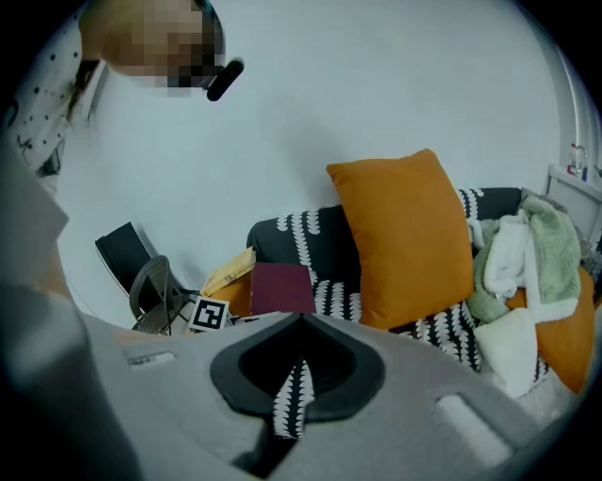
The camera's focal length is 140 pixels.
I'm trying to figure out if the surface at (272, 229) or the spot at (280, 287) is closer to the camera. Which?
Answer:
The spot at (280, 287).
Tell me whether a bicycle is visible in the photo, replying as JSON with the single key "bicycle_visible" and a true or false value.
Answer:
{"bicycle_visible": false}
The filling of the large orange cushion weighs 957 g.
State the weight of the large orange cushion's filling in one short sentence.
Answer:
The large orange cushion's filling weighs 957 g.
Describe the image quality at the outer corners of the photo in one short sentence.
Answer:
The corners are darkened by the rounded edge of a wide-angle lens view.
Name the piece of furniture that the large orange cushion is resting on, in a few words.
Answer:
A black-and-white patterned sofa
